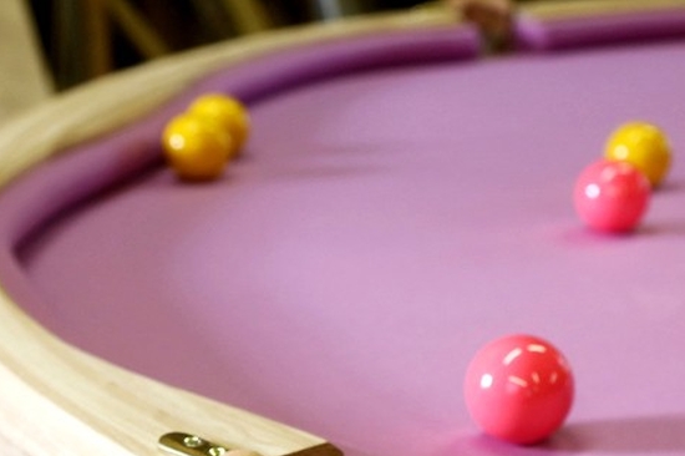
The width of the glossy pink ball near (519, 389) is 5 cm.
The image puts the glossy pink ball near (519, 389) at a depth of 99 cm.
